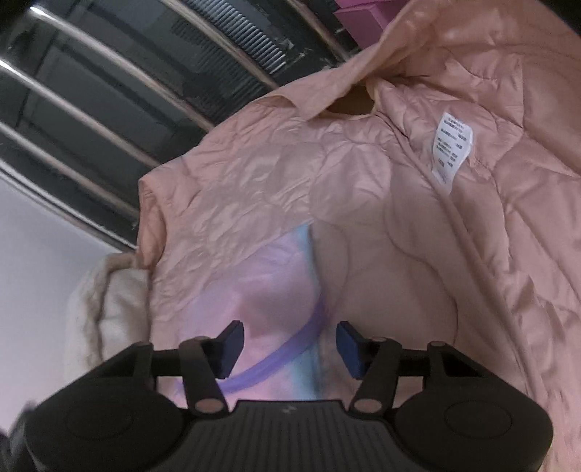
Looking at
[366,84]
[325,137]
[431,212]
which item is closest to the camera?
[431,212]

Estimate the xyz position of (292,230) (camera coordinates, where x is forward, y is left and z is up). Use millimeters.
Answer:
(235, 0, 28)

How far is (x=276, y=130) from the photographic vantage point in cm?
36.7

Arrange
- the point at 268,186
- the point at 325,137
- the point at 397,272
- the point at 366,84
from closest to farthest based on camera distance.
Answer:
the point at 397,272
the point at 366,84
the point at 325,137
the point at 268,186

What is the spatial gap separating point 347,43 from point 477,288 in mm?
453

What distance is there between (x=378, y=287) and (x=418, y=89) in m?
0.20

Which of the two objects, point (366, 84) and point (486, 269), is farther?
point (366, 84)

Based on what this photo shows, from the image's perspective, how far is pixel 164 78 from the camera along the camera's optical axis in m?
0.36

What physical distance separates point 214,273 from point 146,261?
239 millimetres

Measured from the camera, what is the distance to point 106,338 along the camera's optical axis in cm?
29.8

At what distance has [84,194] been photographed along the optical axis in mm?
546

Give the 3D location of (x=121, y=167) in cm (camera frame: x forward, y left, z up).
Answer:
(46.8, 36.4, 20.3)

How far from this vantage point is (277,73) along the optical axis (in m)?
0.41

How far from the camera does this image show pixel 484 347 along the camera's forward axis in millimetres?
91

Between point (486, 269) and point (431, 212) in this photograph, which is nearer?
point (486, 269)

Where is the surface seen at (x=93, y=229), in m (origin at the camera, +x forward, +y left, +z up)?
(0.540, 0.498, 0.084)

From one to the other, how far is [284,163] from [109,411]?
30.3 centimetres

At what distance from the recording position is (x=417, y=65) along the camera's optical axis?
0.584 feet

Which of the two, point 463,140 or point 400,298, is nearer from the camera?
point 463,140

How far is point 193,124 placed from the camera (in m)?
0.45

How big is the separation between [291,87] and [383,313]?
34.0 cm

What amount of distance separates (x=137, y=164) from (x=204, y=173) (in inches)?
6.70

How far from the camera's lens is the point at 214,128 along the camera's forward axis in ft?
1.40
